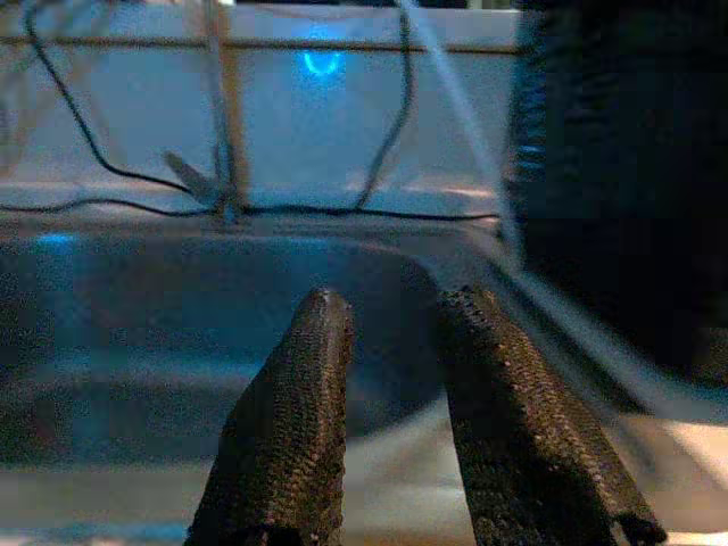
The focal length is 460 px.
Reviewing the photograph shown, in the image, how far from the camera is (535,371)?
6.9cm

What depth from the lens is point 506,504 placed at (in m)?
0.065

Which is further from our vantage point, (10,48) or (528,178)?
(10,48)

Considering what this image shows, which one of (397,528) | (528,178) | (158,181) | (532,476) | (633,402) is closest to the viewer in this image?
(532,476)

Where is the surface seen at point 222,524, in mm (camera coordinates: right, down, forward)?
(-17, 31, 56)

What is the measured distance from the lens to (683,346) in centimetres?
18.5

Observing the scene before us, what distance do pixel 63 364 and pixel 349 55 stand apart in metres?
0.452

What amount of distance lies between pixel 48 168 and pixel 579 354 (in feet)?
1.999

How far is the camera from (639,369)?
21.2 cm

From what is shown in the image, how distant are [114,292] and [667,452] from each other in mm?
498

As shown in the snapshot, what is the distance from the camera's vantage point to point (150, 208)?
1.795ft

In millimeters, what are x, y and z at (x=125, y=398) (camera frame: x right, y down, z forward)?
(-251, 138, 478)

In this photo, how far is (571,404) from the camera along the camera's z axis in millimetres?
65

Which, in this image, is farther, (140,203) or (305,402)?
(140,203)

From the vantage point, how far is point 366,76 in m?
0.495

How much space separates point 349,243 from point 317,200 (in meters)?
0.120

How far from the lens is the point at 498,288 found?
349 millimetres

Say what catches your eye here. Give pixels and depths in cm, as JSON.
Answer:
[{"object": "thin faucet", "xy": [223, 171], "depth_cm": 50.7}]
